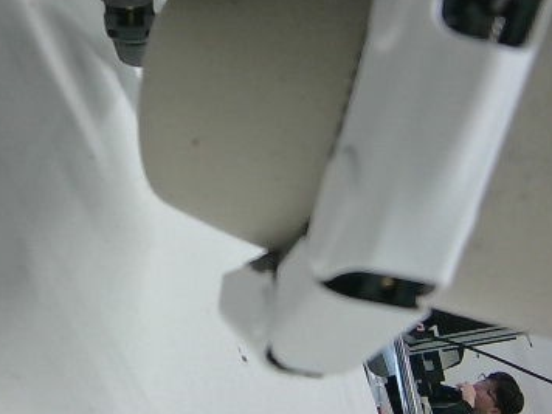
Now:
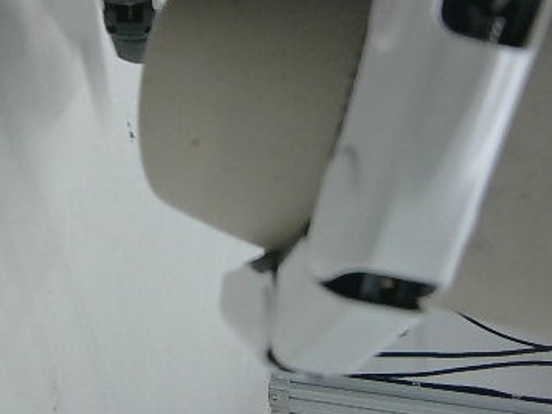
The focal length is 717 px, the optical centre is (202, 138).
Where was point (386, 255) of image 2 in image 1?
moved
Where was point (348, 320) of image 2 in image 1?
on the gripper
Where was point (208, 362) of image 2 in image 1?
out of view
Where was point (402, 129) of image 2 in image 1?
moved
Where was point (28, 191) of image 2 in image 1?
out of view
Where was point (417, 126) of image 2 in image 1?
moved
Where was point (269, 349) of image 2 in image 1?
on the gripper
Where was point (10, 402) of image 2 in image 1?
out of view
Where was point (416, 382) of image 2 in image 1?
out of view
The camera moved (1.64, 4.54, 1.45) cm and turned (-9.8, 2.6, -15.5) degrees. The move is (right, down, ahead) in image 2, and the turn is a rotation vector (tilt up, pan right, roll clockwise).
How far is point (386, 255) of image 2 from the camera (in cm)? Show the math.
In image 1: it moved, so can't triangulate
Depth ≈ 8.3 cm
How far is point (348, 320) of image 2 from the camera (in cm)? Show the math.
In image 1: it moves with the camera, so can't triangulate
Depth ≈ 9.0 cm
